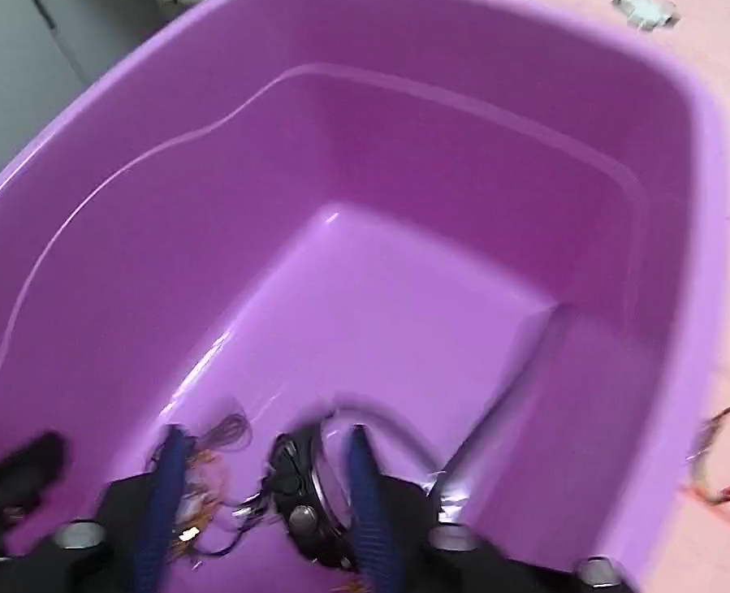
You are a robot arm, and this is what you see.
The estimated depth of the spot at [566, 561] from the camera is 4 inches.
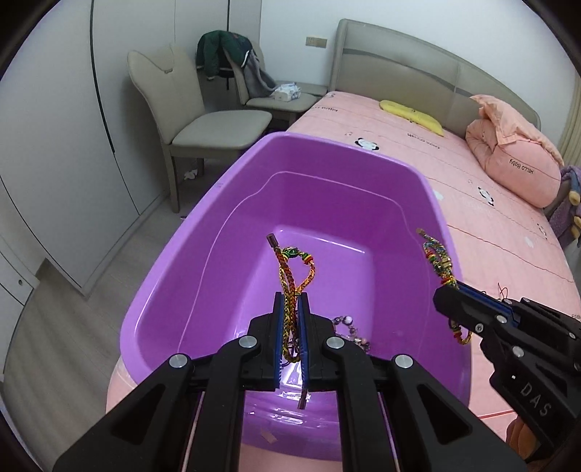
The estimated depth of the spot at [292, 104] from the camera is 43 inches.
